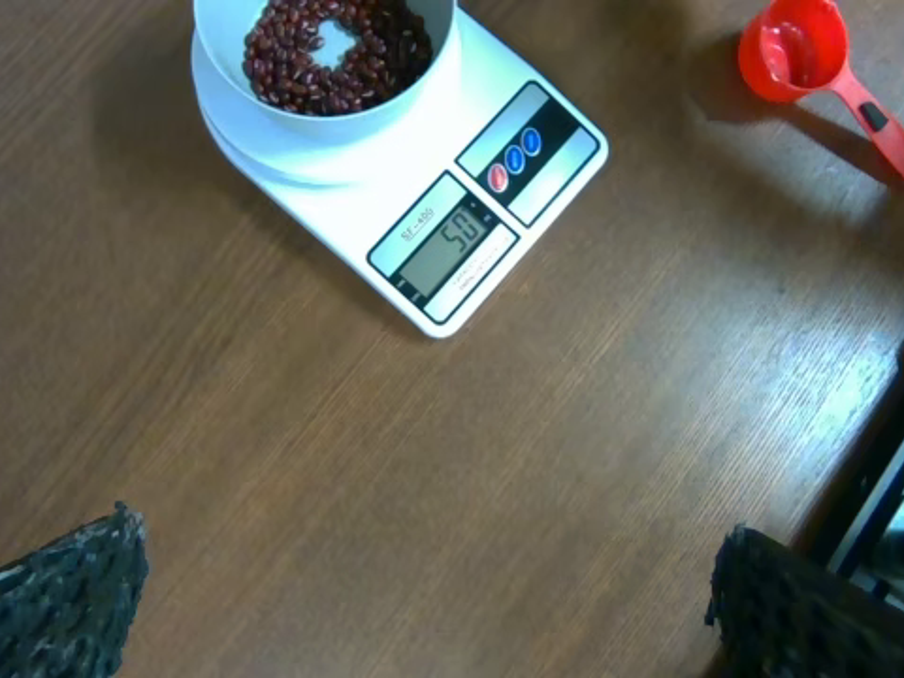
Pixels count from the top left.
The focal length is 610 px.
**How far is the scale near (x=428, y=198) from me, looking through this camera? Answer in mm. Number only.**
332

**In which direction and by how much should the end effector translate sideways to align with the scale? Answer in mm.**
6 left

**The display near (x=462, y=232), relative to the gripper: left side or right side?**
right

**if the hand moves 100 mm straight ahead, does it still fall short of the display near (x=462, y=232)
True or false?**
true

